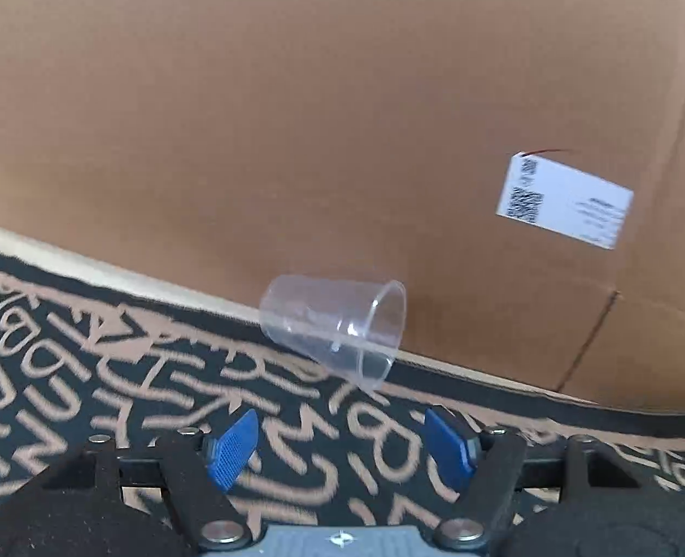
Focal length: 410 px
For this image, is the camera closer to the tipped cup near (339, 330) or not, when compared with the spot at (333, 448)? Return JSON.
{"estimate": false}
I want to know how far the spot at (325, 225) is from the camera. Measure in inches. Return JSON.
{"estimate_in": 9.2}
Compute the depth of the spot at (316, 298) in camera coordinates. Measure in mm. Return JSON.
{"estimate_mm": 240}
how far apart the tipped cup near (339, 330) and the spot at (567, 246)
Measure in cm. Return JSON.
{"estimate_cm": 14.3}
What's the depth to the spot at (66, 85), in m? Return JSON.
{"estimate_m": 0.216}
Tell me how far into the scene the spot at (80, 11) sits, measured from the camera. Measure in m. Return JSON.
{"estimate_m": 0.188}
